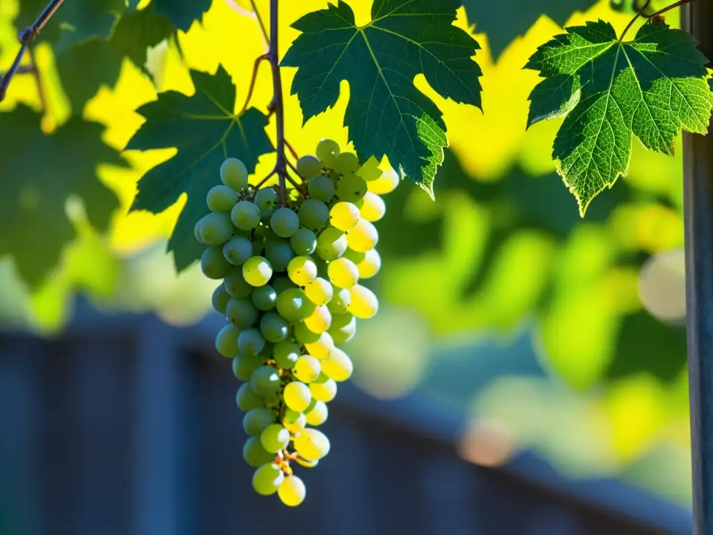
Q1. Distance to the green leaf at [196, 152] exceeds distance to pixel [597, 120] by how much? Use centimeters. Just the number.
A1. 11.3

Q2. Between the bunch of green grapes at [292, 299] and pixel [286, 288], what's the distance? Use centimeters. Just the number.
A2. 1.1

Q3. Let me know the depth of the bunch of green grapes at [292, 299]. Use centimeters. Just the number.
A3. 55.5

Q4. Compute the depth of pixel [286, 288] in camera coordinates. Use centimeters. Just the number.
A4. 56.4

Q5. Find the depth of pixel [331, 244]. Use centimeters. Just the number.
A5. 56.7

